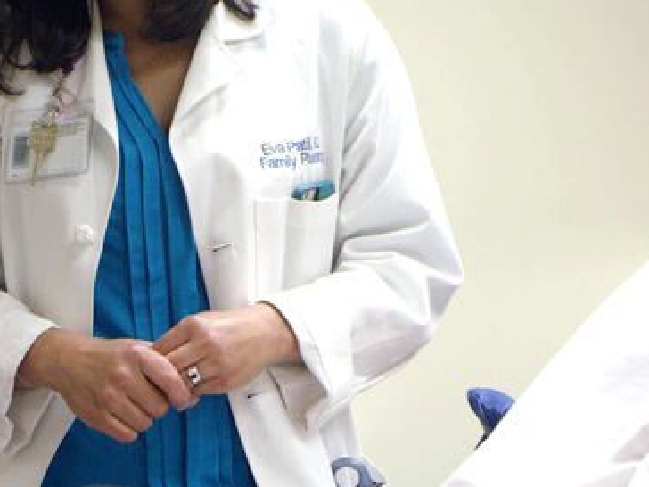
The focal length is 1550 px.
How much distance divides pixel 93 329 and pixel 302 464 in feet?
0.90

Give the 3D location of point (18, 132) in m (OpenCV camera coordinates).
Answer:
(-0.35, -0.13, 1.77)

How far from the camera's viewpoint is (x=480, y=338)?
3364 mm

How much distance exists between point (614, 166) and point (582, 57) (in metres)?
0.26

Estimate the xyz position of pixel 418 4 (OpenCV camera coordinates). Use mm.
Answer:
(199, -509, 3307)

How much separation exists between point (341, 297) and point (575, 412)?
302mm

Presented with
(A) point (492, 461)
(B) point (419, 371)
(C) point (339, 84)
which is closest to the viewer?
(A) point (492, 461)

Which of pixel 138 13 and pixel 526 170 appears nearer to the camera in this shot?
pixel 138 13

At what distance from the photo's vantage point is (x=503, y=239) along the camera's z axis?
3.42 metres

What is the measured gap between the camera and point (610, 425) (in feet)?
4.97

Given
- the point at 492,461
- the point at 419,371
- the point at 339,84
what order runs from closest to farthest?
the point at 492,461
the point at 339,84
the point at 419,371

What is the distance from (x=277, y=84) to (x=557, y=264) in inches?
72.1

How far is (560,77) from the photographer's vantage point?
140 inches

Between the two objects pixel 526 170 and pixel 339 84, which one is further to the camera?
pixel 526 170

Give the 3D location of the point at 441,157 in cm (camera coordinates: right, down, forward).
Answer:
(25, -18, 333)

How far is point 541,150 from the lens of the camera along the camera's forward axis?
3503 mm

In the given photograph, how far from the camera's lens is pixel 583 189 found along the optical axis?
3570 mm

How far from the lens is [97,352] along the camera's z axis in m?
1.57

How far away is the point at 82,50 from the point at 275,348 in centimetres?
43

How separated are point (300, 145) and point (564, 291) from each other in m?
1.84

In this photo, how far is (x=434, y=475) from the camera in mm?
3232

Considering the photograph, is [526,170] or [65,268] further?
[526,170]

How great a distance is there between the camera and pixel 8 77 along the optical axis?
1788 mm
